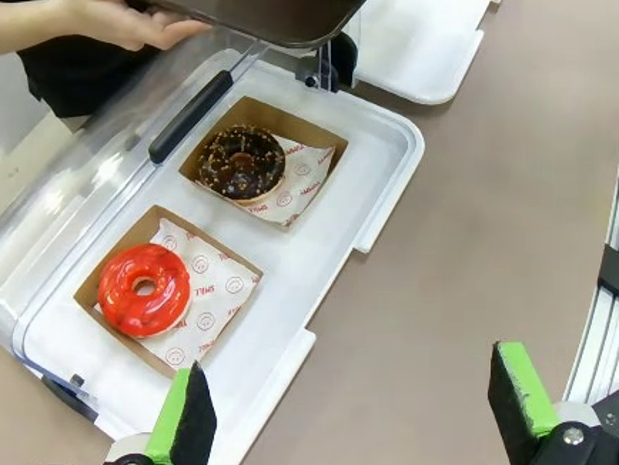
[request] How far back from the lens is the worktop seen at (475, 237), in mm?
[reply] 608 mm.
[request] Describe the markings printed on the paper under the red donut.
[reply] The white paper is printed with smiley faces and red lettering.
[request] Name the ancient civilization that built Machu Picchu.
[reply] Machu Picchu was built by the Inca civilization.
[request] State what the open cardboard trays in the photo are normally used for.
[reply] Holding or serving food
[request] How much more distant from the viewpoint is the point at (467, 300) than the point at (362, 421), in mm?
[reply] 94 mm.
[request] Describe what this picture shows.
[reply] Two donuts in cardboard trays sit on a white tray with a clear cover, while a person's hand holds a dark object above and two green-and-black gripper fingers show at the bottom.
